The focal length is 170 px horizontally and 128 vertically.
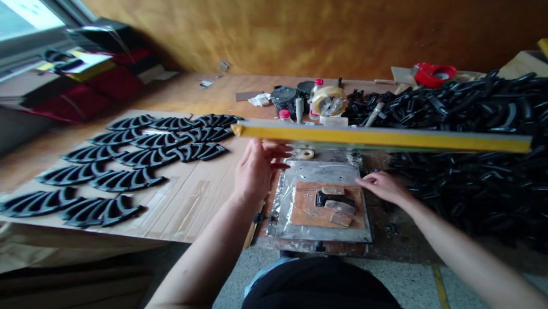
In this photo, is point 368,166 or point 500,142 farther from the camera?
point 368,166

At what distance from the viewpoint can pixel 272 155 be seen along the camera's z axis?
0.30 meters

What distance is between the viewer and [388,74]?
0.98 metres

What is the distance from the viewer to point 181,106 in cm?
105.2

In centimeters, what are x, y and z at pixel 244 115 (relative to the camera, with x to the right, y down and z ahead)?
(-13.9, -26.1, 90.0)

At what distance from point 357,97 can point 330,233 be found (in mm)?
930

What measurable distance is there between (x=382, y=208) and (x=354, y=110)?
23.02 inches

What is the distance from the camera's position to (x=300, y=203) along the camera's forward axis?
453 mm

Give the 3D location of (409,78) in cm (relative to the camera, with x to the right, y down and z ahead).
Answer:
(62.7, -47.1, 70.6)

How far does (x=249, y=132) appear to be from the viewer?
0.16m

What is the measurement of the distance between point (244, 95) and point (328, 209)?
971mm

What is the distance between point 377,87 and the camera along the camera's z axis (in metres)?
0.96

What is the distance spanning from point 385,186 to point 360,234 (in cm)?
18.3

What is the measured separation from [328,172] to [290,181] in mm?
130

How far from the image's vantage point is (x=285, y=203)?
0.47 m

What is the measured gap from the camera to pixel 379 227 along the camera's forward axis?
423 mm

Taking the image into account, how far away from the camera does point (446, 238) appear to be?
0.22 m

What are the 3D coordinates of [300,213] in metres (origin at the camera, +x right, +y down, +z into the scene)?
(0.071, 0.214, 0.433)

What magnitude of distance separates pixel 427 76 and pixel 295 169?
2.533 feet
